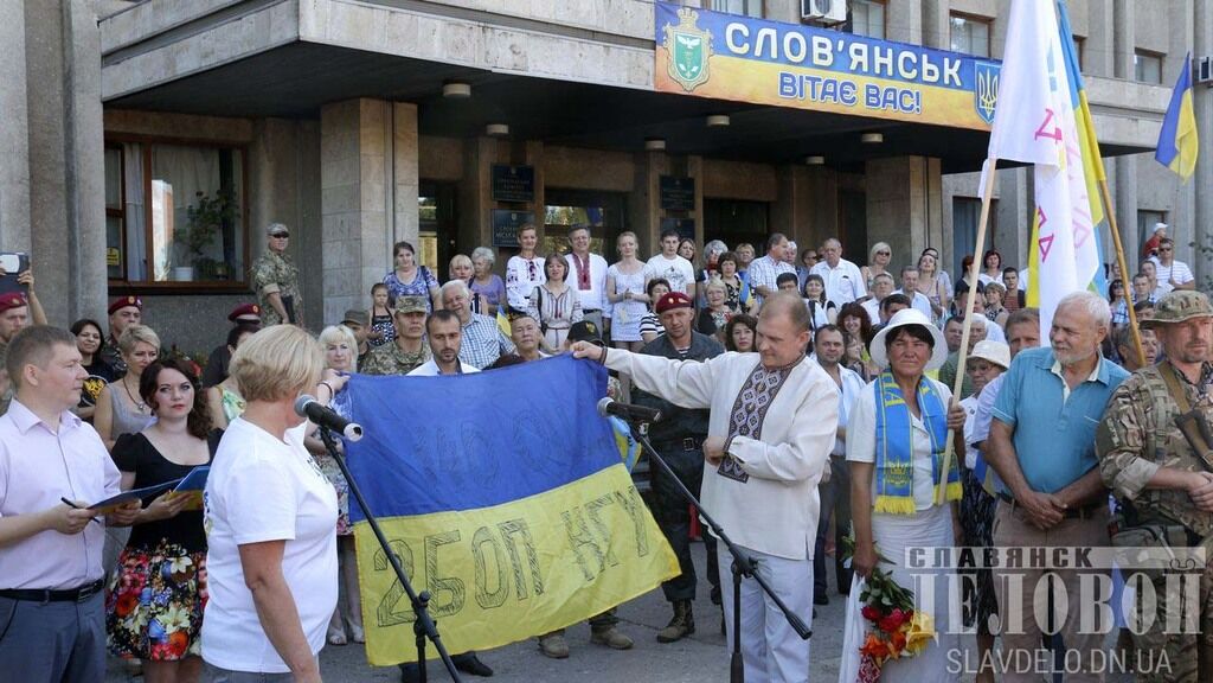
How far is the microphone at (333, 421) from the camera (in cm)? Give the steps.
Opposite edges: (295, 401), (363, 435)
Real size parallel to the image plane ≈ 24.5 cm
Size in pixels = sqrt((363 - 295)^2 + (435 - 401)^2) = 76 px
Focal length ≈ 1150 px
Distance = focal length * real size / size in pixels = 1150 * 24.5 / 76 = 370.7 cm
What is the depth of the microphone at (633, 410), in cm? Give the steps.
Opposite edges: (597, 404), (658, 419)
Real size parallel to the image plane ≈ 27.1 cm
Size in pixels = sqrt((658 - 597)^2 + (419 - 404)^2) = 63 px
Distance = focal length * real size / size in pixels = 1150 * 27.1 / 63 = 494.7 cm
